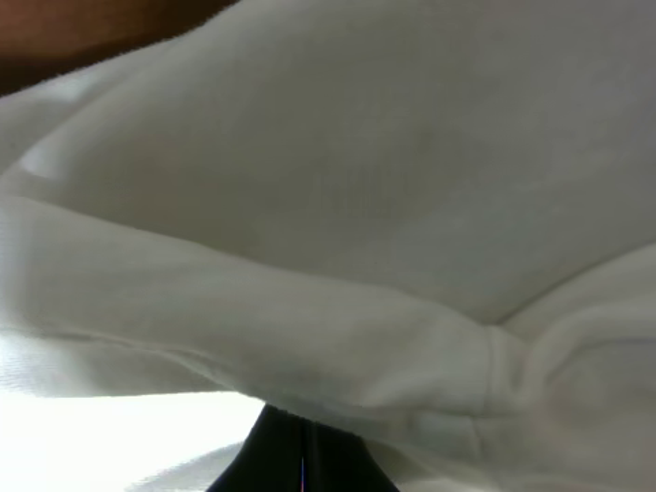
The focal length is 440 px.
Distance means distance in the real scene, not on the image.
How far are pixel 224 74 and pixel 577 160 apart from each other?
64 millimetres

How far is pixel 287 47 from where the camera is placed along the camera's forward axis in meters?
0.072

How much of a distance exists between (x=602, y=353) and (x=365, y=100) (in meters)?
0.071

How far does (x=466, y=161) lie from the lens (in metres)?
0.081

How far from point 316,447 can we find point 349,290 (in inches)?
1.27

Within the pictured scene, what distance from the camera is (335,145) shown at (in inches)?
3.10

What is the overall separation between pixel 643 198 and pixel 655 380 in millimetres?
40

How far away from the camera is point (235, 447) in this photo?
10.2 centimetres

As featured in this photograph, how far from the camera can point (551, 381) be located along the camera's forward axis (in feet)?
0.311

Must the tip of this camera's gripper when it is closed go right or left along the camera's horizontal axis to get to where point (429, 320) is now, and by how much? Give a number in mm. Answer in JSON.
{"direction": "right", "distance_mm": 25}

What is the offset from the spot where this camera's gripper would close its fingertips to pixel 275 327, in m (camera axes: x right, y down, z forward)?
(-0.005, -0.019, -0.011)

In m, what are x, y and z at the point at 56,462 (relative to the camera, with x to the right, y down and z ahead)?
(-0.065, 0.052, 0.102)

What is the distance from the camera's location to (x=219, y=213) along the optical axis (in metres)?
0.083

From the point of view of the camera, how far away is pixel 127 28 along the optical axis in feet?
0.232

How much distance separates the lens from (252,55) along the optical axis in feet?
0.236

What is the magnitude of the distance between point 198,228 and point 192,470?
6.1 centimetres

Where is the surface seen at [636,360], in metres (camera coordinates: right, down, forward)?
(0.064, 0.024, 0.094)

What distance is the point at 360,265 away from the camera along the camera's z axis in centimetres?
8.8

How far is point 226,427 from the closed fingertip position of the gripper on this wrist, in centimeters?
2.0

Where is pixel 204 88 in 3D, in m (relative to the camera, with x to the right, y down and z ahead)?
(-0.021, -0.027, 0.074)

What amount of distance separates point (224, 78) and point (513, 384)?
0.082 meters
